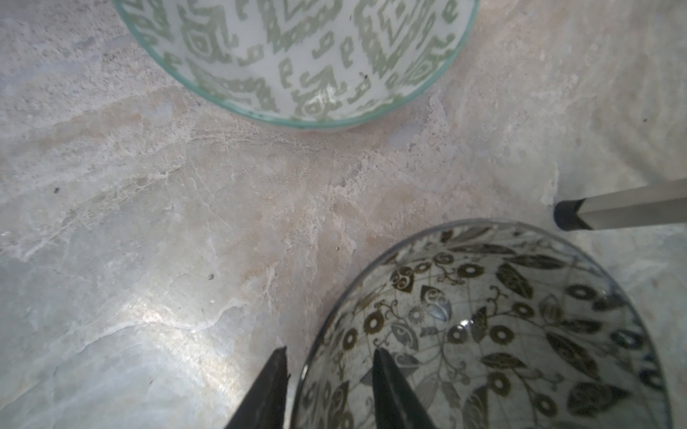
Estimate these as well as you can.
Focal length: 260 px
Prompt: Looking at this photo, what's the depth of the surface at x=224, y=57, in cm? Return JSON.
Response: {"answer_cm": 11.2}

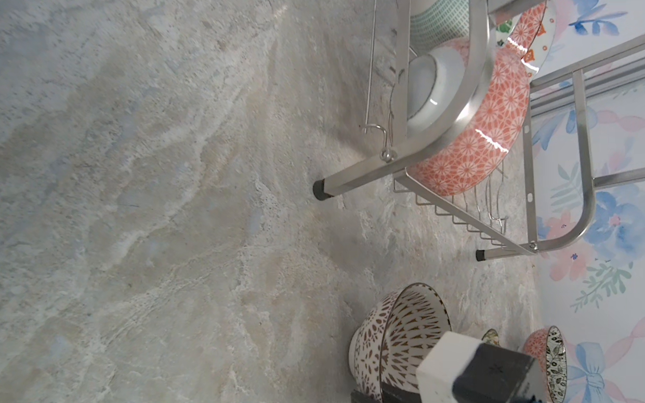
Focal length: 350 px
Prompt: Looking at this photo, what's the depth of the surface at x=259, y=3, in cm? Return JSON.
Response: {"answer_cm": 29.6}

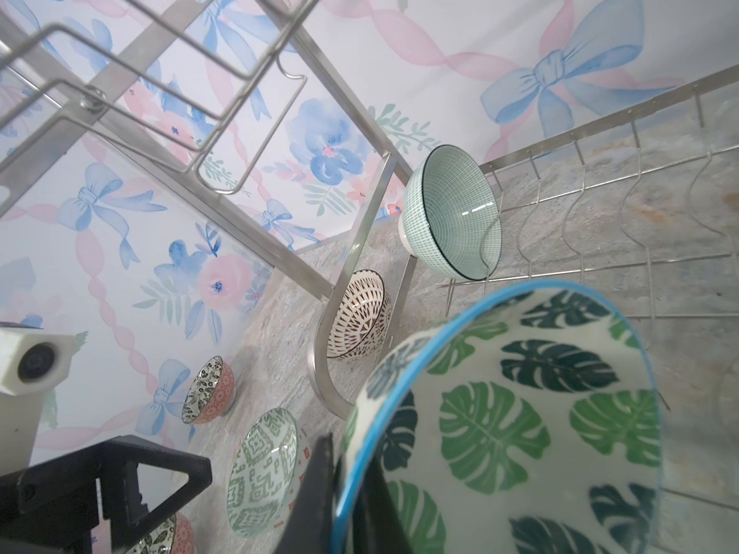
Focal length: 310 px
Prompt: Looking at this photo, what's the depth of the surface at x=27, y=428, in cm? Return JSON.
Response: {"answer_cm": 16.8}

